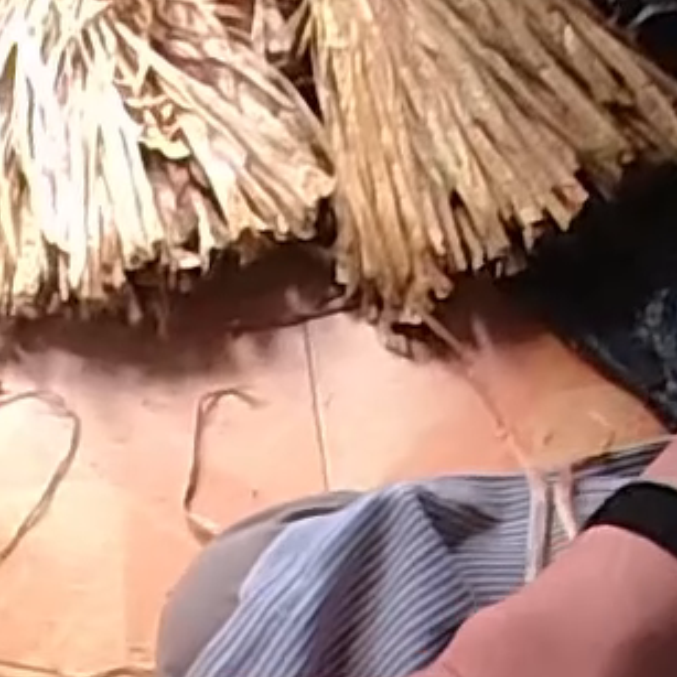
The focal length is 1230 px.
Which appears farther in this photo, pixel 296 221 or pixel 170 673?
pixel 296 221

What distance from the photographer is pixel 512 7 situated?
4.070ft

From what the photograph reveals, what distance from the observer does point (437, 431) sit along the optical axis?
111.9cm

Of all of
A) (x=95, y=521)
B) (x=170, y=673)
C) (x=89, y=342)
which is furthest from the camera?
(x=89, y=342)

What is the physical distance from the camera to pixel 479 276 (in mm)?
1144

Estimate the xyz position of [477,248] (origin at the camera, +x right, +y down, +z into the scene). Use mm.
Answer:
(129, -83, 1149)

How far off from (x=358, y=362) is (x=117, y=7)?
48.5 centimetres

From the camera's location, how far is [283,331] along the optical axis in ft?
3.953

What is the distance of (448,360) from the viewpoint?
1155 millimetres

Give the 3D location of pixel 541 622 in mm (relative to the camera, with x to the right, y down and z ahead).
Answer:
(62, 87, 373)

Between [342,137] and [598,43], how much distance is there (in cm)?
27.2

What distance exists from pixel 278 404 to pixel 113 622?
261mm

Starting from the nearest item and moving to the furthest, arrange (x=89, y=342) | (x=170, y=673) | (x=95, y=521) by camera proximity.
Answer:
(x=170, y=673) < (x=95, y=521) < (x=89, y=342)

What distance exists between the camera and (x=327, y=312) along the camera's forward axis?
1.214 meters

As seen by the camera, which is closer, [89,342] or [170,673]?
[170,673]

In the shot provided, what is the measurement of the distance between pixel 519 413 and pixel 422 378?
102mm

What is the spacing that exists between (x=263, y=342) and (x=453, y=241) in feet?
0.679

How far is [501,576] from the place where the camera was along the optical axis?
0.514 metres

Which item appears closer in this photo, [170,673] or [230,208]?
[170,673]

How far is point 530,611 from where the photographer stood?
0.378m

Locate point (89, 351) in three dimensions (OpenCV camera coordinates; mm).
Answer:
(-246, 14, 1228)

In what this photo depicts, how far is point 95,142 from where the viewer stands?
128.5 cm

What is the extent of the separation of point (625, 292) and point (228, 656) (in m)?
0.751
